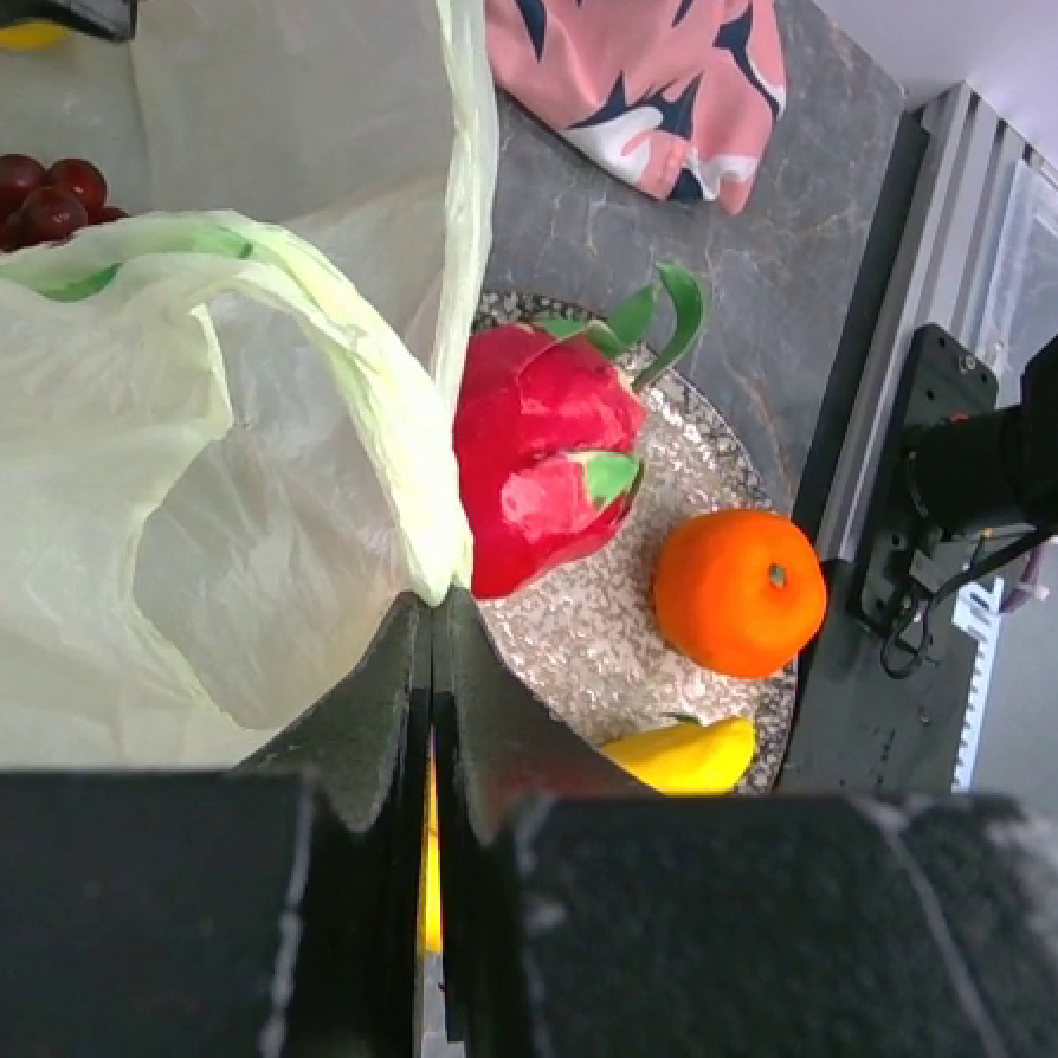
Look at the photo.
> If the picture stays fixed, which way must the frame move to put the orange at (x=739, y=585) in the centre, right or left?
right
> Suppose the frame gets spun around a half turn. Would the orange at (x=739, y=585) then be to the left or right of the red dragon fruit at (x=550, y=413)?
left
